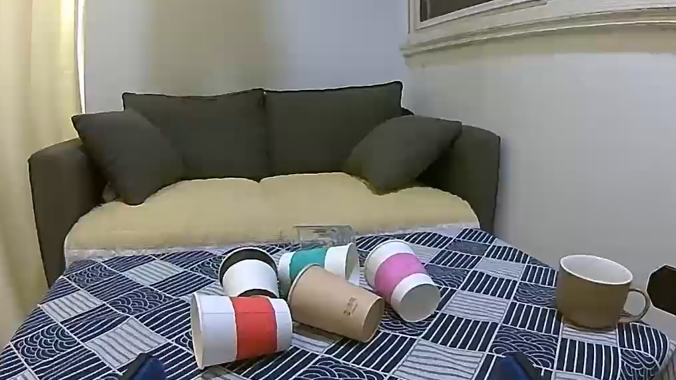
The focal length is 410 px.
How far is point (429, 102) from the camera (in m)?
1.53
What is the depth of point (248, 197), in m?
1.18
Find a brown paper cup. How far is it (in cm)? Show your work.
Location: (324, 301)
Edge pixels: (291, 288), (380, 318)
Span in pixels = √((380 - 291)² + (318 - 288)²) = 94 px
Real span ≈ 9.9 cm
Depth = focal length × real span / span in pixels = 410 × 9.9 / 94 = 43.2 cm
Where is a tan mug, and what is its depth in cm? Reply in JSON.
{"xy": [595, 289], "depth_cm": 40.1}
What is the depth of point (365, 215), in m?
1.06
